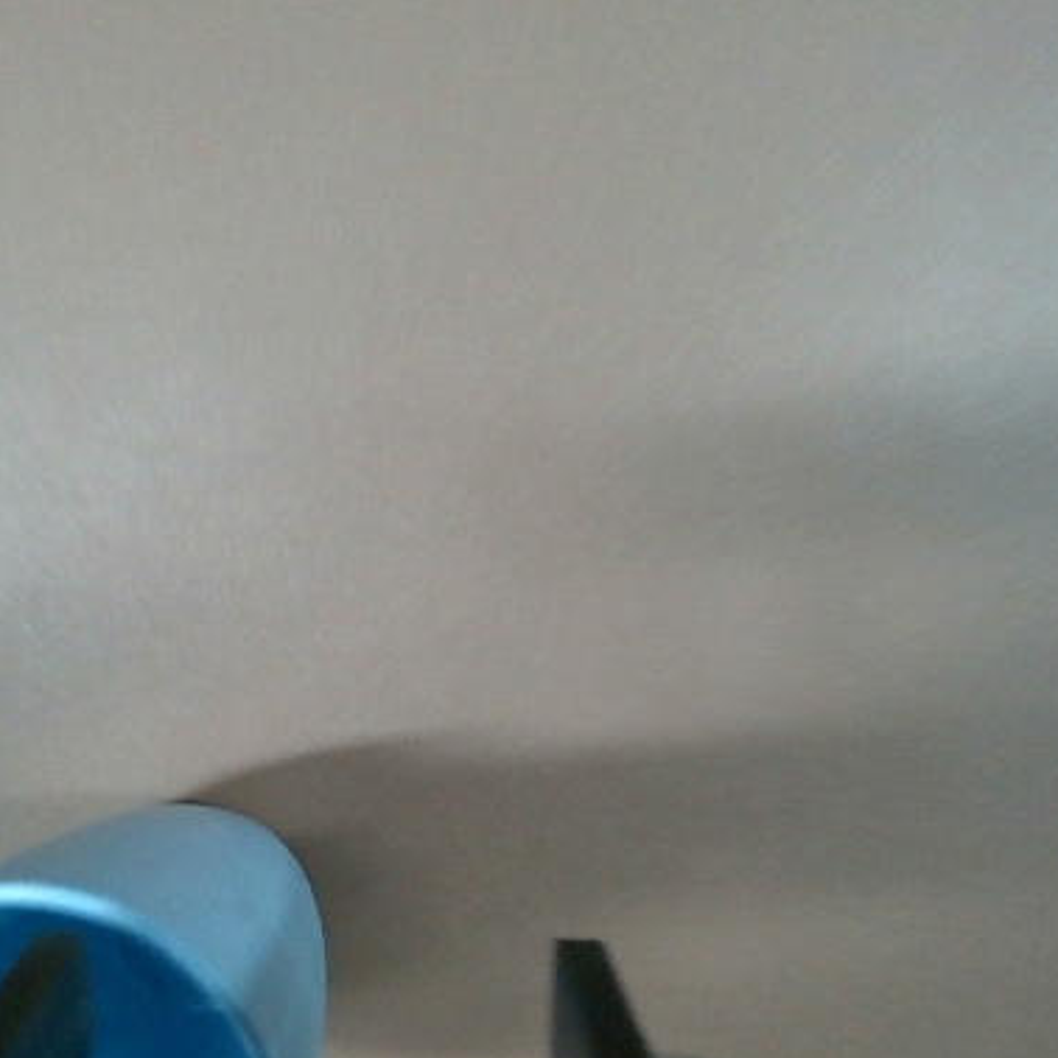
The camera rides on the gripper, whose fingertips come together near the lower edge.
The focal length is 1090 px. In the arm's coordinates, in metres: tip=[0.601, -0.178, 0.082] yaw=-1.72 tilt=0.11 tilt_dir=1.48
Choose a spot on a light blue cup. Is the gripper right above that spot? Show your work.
Light blue cup: pixel (219, 916)
Spot straight below the gripper: (383, 847)
Gap right in the picture ≈ -0.017 m
Gap up in the picture ≈ 0.013 m (as if seen from straight overhead; perspective puts the point's pixel below the landing spot)
Picture right, in the arm's axes = (cos(yaw), sin(yaw)) = (cos(-1.72), sin(-1.72)) = (-0.149, -0.989)
Picture up, in the arm's axes = (-sin(yaw), cos(yaw)) = (0.989, -0.149)
Move = gap right · picture right + gap up · picture up = -0.017 · (-0.149, -0.989) + 0.013 · (0.989, -0.149) = (0.015, 0.015) m
Target = tip + move = (0.601, -0.178) + (0.015, 0.015) = (0.616, -0.163) m
Length of the move = √(0.015² + 0.015²) = 0.021 m
Lined up (within 0.02 m)? 0.021 ≥ 0.02, so no
